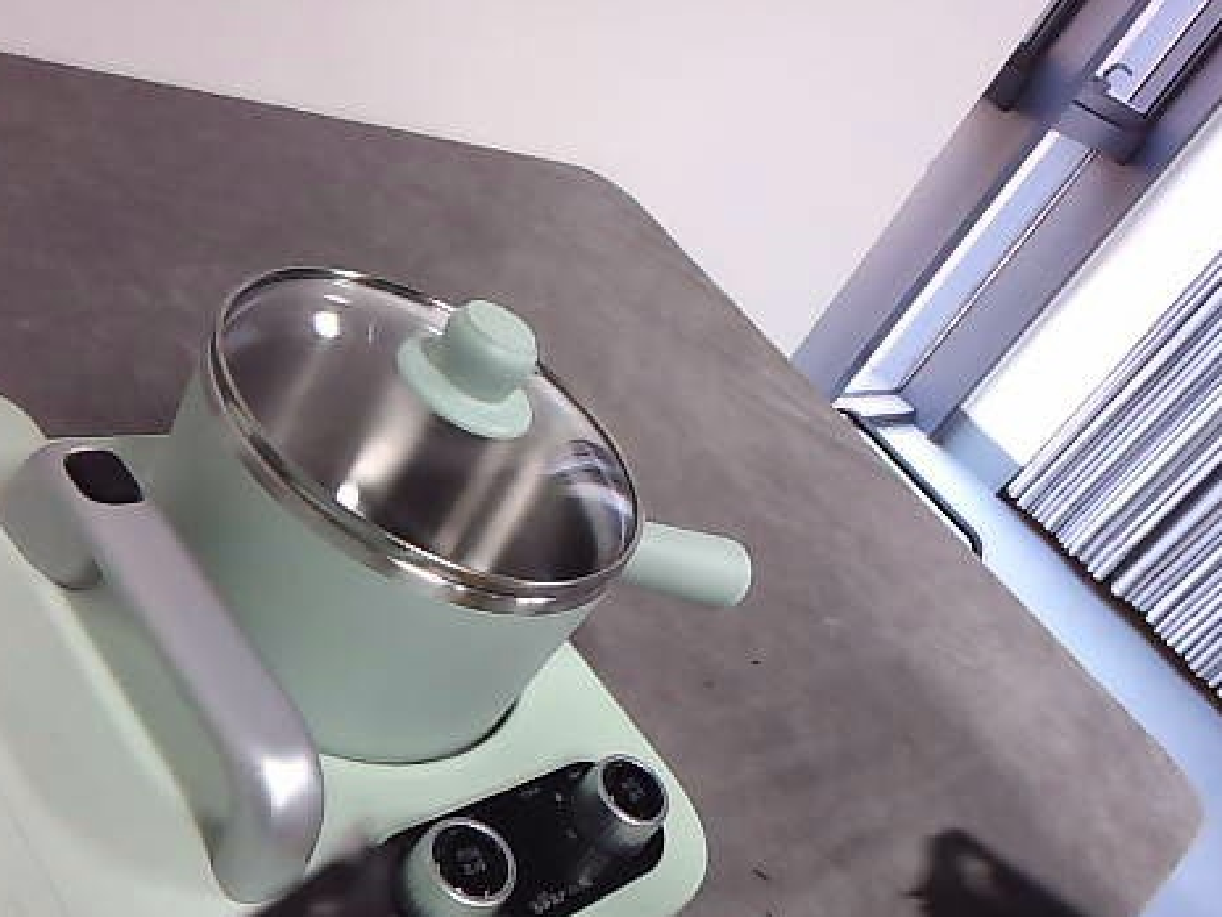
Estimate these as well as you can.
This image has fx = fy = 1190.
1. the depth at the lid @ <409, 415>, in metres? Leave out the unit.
0.386
